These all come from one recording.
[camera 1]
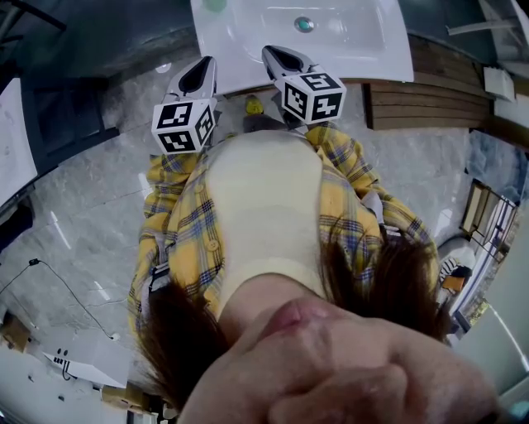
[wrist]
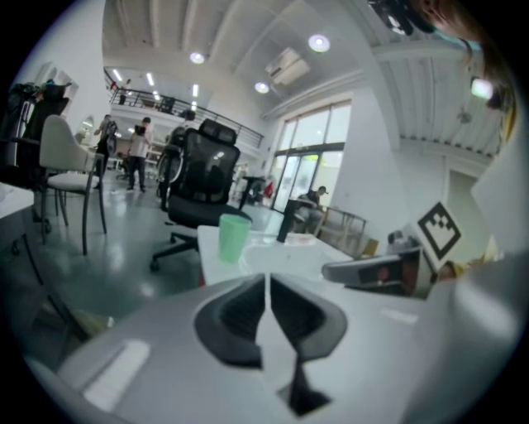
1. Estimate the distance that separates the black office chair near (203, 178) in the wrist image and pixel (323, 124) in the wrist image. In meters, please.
around 4.53 metres
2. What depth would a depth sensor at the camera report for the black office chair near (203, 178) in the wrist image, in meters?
around 0.93 metres
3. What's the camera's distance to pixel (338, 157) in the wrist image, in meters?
around 3.08 metres
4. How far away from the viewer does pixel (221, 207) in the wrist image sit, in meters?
around 0.90 metres
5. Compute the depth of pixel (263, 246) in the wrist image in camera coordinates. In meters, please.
around 0.39 metres
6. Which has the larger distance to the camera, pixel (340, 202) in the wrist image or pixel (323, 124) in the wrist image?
pixel (323, 124) in the wrist image
